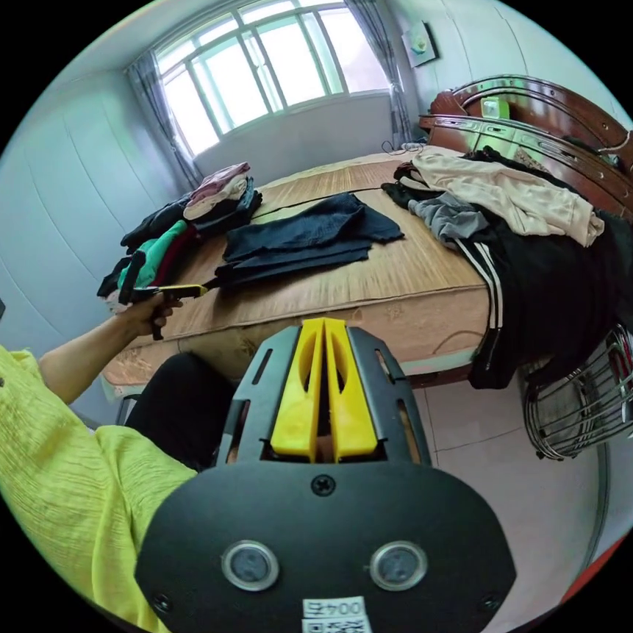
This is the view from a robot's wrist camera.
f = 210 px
- From the camera's viewpoint, is the spot at pixel (181, 248) closer in than the spot at pixel (304, 155)? Answer yes or no.
- Yes.
- Guess how far the spot at pixel (406, 178) is from the lens. A rough figure will do.
- 23 in.
- What is the depth value of the spot at pixel (371, 289)? A rough figure will do.
- 15 in.
- Estimate depth: the spot at pixel (176, 228). A rough figure will do.
- 30 in.
